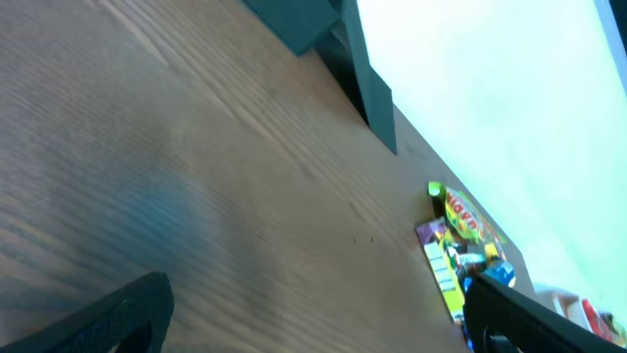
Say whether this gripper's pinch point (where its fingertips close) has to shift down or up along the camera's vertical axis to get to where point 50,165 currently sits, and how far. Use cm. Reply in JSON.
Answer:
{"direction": "up", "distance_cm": 4.0}

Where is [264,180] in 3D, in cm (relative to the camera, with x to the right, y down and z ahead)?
(-4.8, 0.4, 29.6)

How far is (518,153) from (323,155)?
1.996ft

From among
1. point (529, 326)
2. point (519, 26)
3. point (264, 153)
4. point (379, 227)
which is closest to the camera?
point (529, 326)

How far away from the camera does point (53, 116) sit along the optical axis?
0.615 feet

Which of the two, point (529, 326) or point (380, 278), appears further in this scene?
point (380, 278)

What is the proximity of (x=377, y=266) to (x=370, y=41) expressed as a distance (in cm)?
43.8

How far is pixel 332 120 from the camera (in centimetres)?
44.1

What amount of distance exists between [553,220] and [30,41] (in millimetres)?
1141

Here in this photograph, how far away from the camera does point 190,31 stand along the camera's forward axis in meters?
0.303

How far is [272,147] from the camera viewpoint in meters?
0.324

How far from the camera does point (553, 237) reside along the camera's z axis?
96.7cm

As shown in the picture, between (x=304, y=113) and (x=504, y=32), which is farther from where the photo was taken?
(x=504, y=32)

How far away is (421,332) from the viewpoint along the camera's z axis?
1.287 ft

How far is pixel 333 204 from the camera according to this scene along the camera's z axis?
14.25 inches

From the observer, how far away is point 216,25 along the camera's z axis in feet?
1.099

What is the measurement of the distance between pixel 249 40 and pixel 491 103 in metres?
0.550

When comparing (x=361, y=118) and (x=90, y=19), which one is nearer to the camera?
(x=90, y=19)

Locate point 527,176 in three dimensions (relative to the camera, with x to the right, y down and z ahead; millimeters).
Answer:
(542, -2, 807)

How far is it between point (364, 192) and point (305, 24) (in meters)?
0.233

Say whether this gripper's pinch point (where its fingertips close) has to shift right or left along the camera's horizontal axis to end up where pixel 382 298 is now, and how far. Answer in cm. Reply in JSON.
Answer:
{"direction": "right", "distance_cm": 7.7}

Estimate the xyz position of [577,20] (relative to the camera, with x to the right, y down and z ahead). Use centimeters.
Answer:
(45.7, -27.3, 54.9)

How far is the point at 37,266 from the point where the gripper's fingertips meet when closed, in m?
0.150

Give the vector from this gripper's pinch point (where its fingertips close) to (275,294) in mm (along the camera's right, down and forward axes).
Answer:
(-31, 61, 159)

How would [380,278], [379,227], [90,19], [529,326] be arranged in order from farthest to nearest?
[379,227] > [380,278] > [90,19] > [529,326]

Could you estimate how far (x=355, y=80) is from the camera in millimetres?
556

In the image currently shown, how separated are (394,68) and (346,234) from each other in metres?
0.426
